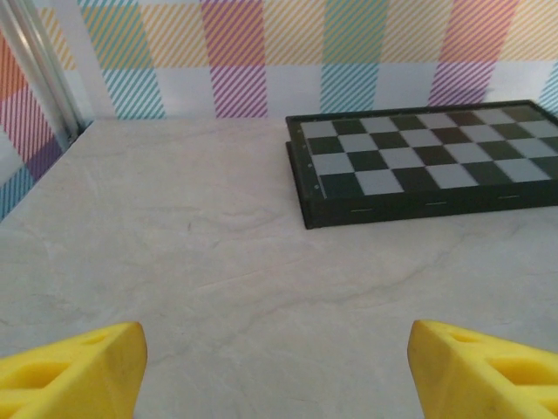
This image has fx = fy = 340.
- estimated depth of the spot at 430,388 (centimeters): 8
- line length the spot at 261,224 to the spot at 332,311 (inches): 5
